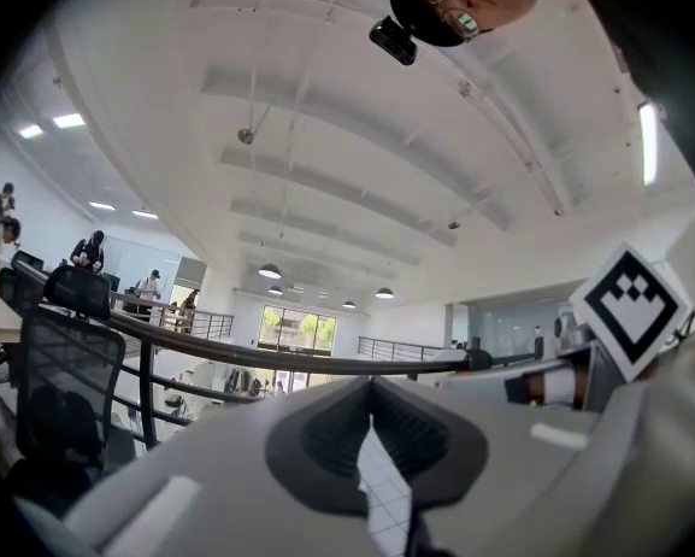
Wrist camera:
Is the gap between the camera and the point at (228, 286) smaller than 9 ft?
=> no
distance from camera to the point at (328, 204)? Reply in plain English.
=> The range from the camera to the point at (328, 204) is 12.4 ft.
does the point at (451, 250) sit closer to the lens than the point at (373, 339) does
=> yes
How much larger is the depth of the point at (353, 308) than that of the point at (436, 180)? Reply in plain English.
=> Depth-wise, the point at (353, 308) exceeds the point at (436, 180) by 13.6 ft.
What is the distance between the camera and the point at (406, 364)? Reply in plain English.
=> The depth of the point at (406, 364) is 3.1 ft.
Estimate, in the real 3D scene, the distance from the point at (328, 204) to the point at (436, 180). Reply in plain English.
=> The point at (328, 204) and the point at (436, 180) sit about 7.3 ft from each other.
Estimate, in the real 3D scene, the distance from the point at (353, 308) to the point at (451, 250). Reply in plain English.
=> The segment joining the point at (353, 308) and the point at (451, 250) has a length of 12.5 ft.
